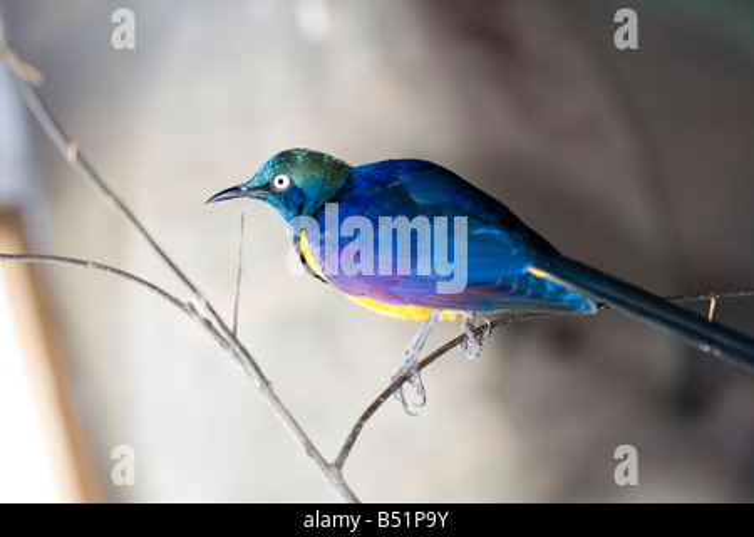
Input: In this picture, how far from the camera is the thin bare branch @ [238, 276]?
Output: It's roughly 0.395 metres from the lens.
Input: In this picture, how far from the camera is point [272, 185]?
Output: It's roughly 0.441 metres from the lens.
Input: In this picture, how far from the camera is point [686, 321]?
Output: It's roughly 0.384 metres from the lens.
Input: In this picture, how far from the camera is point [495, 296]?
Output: It's roughly 0.422 metres from the lens.
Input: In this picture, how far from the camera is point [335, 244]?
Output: It's roughly 0.451 metres from the lens.
